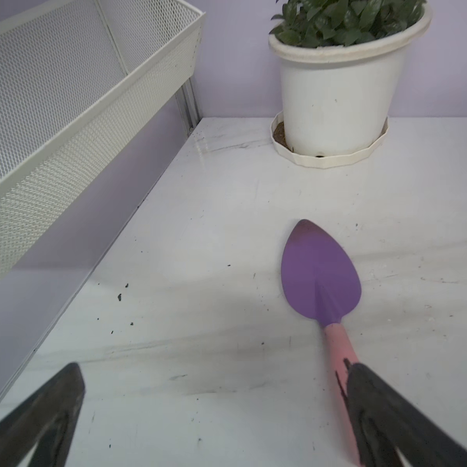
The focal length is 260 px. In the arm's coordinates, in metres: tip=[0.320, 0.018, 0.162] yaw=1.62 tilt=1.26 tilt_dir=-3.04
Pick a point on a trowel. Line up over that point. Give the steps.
Trowel: pixel (320, 274)
Spot straight below the gripper: (255, 445)
Offset right in the picture ~ 0.079 m
Offset up in the picture ~ 0.122 m
Picture right, in the arm's axes = (cos(yaw), sin(yaw)) = (cos(1.62), sin(1.62)) = (-0.049, 0.999)
Picture up, in the arm's axes = (-sin(yaw), cos(yaw)) = (-0.999, -0.049)
Move = offset right * picture right + offset up * picture up = 0.079 * (-0.049, 0.999) + 0.122 * (-0.999, -0.049) = (-0.126, 0.073) m
Goal = tip + move = (0.320, 0.018) + (-0.126, 0.073) = (0.194, 0.091) m
Length of the move = sqrt((-0.126)**2 + 0.073**2) = 0.146 m
Lined up already (within 0.02 m)? 0.146 >= 0.02, so no
